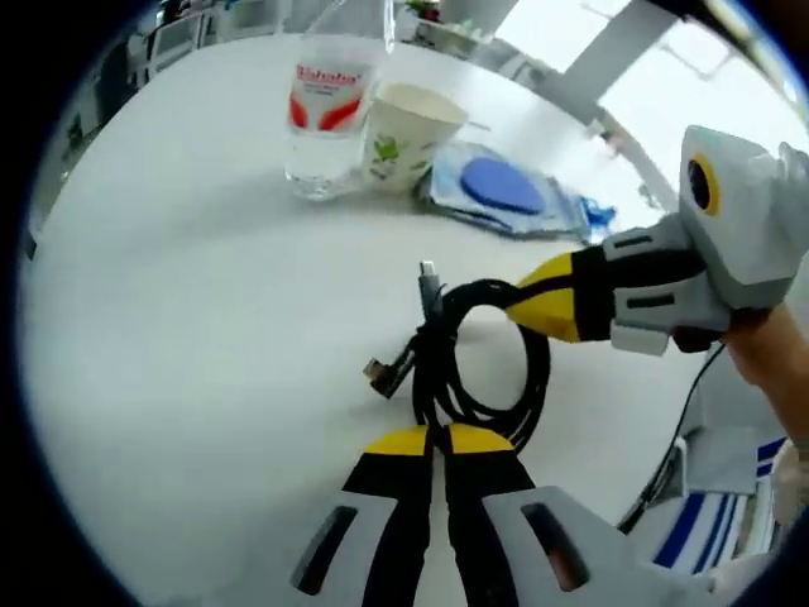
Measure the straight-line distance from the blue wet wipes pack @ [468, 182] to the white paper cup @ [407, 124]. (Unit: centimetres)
11 cm
